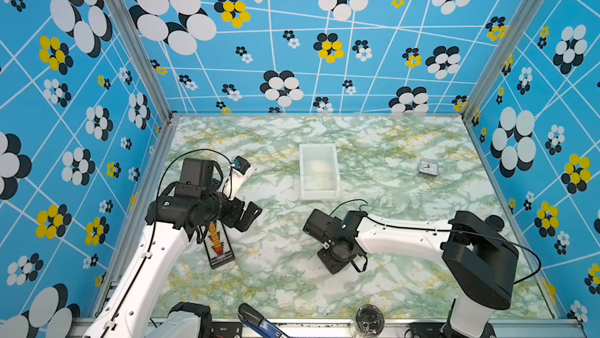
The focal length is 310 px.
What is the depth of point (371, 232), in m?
0.590
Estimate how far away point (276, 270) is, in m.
0.859
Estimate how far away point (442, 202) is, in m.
0.984
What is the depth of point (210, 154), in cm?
111.1
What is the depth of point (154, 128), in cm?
119.8
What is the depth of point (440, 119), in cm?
121.0
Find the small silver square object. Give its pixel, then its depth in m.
(428, 167), 1.042 m
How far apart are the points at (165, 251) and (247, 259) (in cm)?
43.3
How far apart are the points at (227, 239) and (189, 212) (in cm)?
40.4
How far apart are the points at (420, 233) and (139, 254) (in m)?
0.445
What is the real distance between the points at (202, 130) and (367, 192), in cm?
64.3
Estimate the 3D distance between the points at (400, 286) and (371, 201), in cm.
25.6
